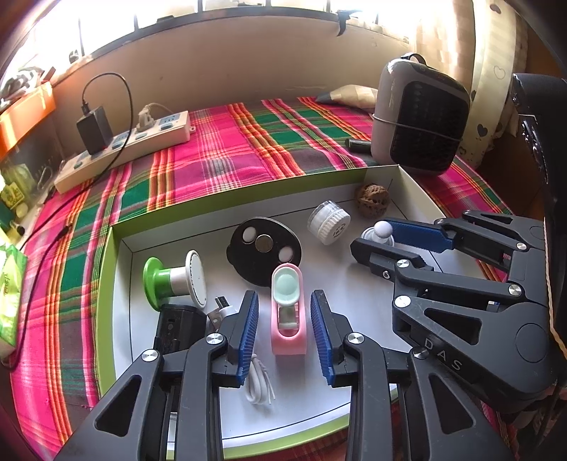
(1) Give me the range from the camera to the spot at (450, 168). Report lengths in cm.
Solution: about 25.3 centimetres
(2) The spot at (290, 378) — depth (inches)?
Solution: about 4.1 inches
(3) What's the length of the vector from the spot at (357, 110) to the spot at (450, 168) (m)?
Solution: about 0.207 metres
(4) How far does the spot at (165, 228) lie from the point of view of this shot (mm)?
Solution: about 141 millimetres
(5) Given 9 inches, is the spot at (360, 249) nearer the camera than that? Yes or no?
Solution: yes
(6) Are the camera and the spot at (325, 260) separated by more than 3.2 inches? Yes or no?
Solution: yes
